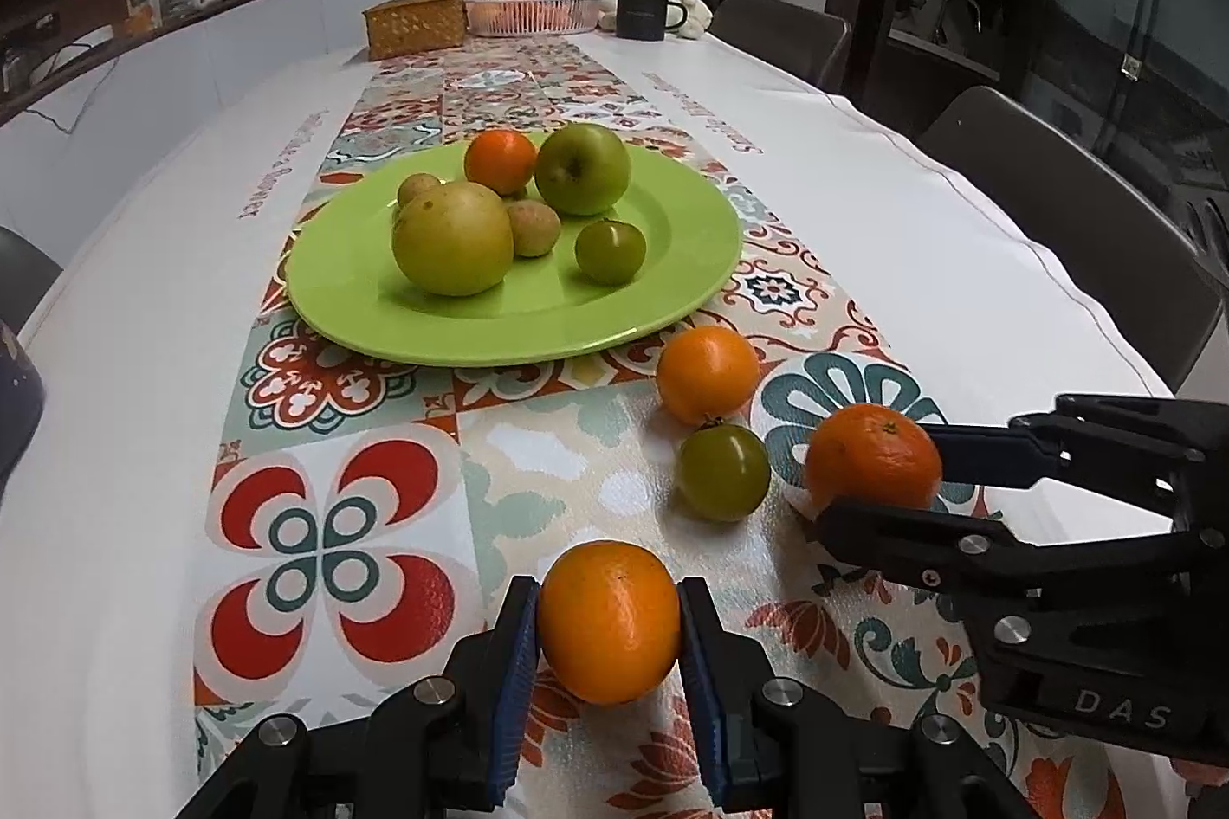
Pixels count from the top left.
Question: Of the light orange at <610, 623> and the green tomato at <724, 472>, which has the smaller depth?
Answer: The nearer one is the light orange.

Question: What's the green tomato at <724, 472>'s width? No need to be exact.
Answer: Somewhere near 3 cm.

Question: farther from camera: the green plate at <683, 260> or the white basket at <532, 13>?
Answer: My answer is the white basket.

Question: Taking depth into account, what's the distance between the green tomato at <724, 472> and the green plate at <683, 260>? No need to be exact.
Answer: Around 12 cm.

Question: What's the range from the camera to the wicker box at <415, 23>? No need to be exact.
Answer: Roughly 59 cm.

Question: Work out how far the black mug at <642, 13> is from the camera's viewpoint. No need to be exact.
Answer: Roughly 65 cm from the viewpoint.

